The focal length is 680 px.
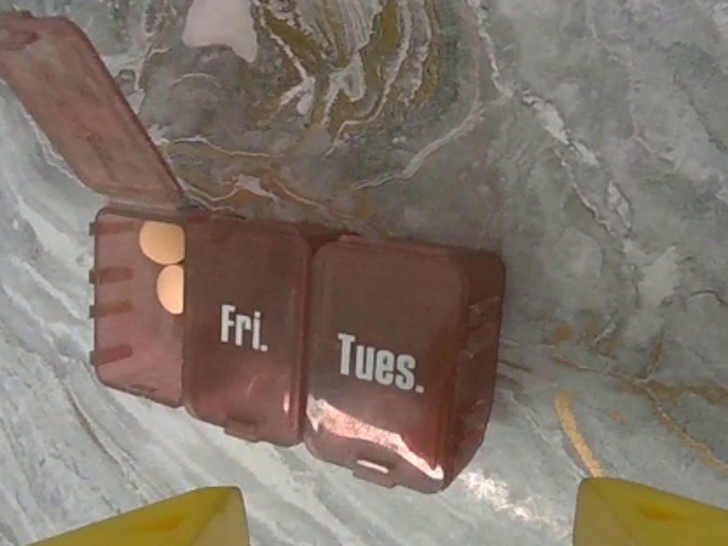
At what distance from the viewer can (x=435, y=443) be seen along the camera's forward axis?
10.8 cm

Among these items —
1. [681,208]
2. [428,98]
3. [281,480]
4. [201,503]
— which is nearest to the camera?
[201,503]

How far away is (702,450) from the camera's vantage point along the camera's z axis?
10.8 centimetres

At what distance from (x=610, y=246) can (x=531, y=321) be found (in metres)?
0.02

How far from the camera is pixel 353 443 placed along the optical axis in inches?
4.58

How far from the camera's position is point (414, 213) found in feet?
0.43

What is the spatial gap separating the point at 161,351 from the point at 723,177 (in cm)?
10.8

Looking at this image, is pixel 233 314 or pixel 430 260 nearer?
pixel 430 260

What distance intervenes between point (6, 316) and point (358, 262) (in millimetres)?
137

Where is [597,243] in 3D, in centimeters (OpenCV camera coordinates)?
(4.0, -0.5, 11.3)

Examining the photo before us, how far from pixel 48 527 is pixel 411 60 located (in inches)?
6.64

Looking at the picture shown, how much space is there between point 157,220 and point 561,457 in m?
0.09

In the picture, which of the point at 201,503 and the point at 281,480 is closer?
the point at 201,503

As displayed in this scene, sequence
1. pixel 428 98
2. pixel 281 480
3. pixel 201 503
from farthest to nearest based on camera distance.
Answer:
pixel 281 480 > pixel 428 98 > pixel 201 503

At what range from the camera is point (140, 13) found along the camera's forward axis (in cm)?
16.1

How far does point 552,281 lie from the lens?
4.65 inches

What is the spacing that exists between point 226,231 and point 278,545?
0.08 meters

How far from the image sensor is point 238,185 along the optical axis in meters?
0.15

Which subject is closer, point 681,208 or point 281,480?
point 681,208

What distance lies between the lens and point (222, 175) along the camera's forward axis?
0.503 ft

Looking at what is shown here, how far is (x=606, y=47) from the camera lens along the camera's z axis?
0.11 meters

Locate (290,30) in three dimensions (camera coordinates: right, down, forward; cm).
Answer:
(-1.5, -5.0, 14.0)

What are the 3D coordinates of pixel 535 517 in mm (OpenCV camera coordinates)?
(32, 45, 125)
